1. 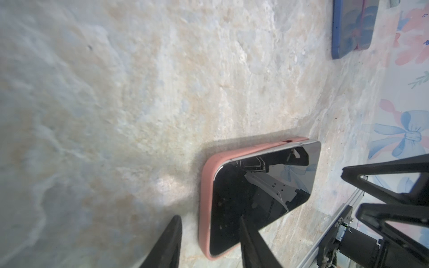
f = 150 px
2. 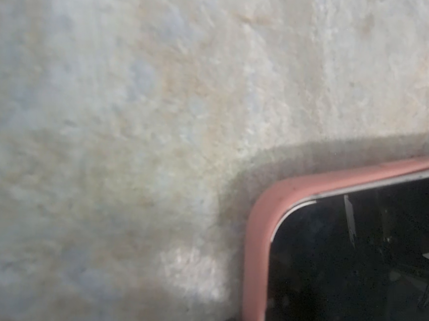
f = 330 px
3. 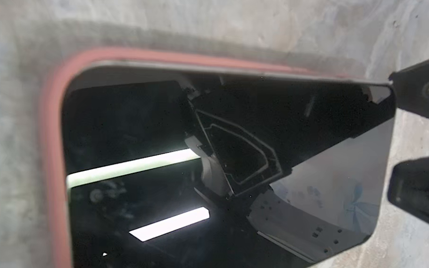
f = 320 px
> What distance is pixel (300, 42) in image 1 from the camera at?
14.5 centimetres
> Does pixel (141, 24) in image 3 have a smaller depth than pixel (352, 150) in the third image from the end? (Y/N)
Y
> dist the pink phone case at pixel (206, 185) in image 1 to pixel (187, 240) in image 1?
4.1 centimetres
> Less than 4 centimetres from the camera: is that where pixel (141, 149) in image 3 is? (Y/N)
N
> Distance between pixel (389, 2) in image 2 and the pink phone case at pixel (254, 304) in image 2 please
9.9 centimetres
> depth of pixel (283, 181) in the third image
11.4 centimetres
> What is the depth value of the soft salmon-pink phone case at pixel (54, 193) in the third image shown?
6.9 centimetres
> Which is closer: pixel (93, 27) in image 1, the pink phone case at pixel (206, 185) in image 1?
pixel (93, 27) in image 1
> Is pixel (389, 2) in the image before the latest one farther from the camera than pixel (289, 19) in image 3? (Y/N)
N
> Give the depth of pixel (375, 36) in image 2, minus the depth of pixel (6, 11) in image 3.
3.4 centimetres
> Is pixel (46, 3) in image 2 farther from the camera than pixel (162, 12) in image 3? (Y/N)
N
